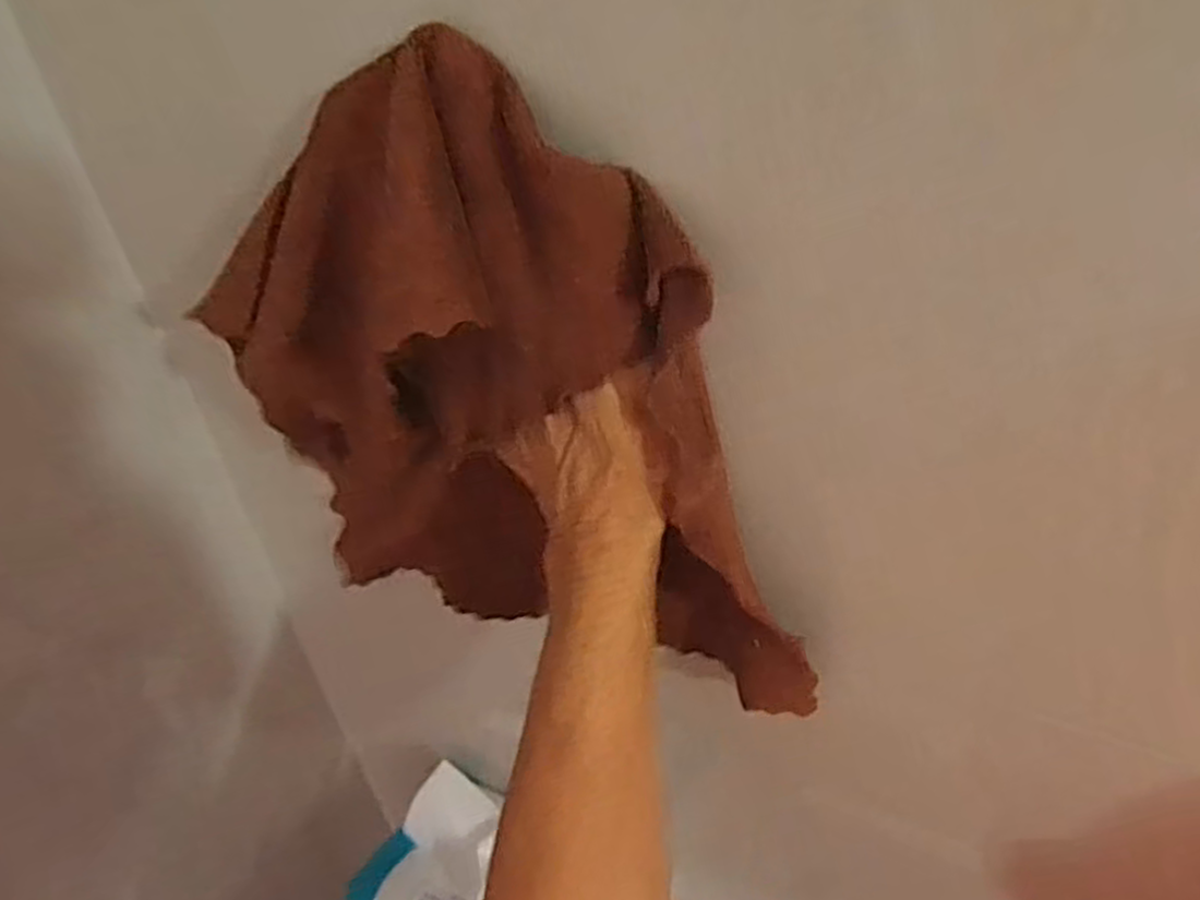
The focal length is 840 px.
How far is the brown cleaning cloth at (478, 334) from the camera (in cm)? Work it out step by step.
Edge pixels: (411, 32), (810, 715)
Real size ~ 27.6 cm
Size in the image = sqrt((810 - 411)**2 + (715 - 32)**2) = 791 px
Distance = focal length * real size / size in the image = 840 * 27.6 / 791 = 29.3 cm
